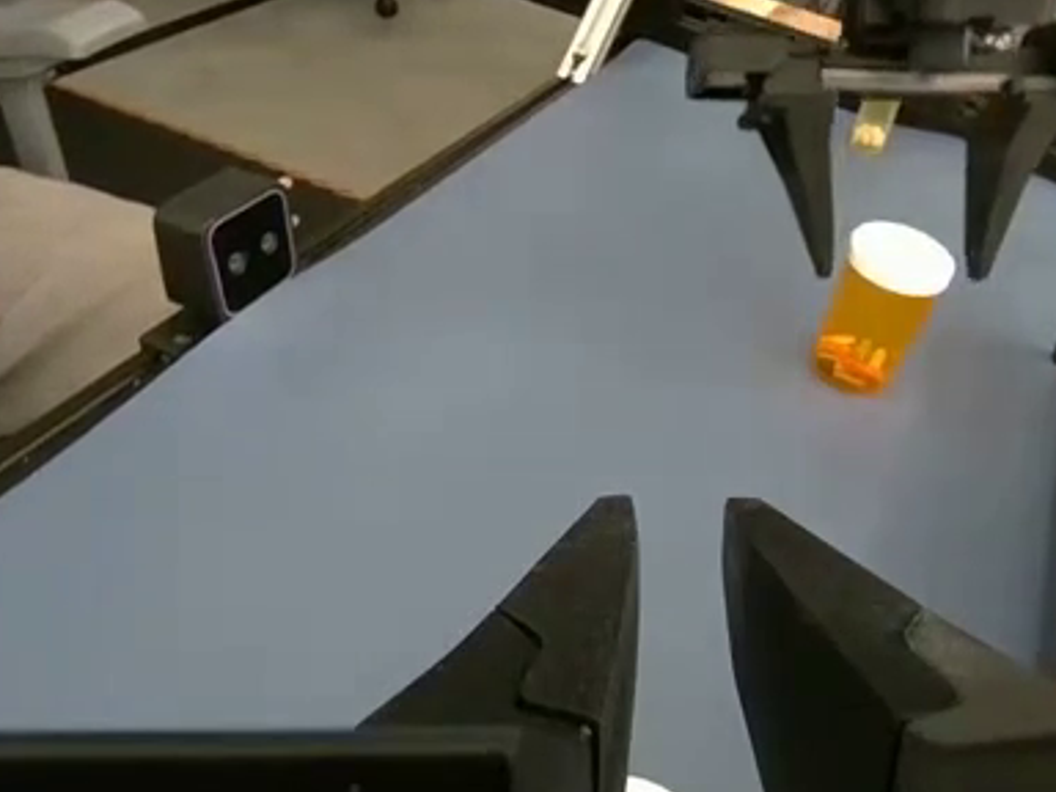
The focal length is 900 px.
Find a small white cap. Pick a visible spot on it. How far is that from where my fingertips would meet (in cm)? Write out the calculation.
Where the fingertips would meet: pixel (703, 547), depth: about 10.9 cm
Small white cap: pixel (903, 259), depth: about 37.1 cm
Forward = object depth - fingertip depth = 37.1 - 10.9 = 26.2 cm
Right of the fingertips: about 10.8 cm
Down from the fingertips: about -7.4 cm
Distance = sqrt(forward^2 + right^2 + down^2) = sqrt(26.2^2 + 10.8^2 + (-7.4)^2) = 29.3 cm
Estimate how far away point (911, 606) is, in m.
0.08
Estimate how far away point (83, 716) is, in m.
0.26
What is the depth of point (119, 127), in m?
2.02
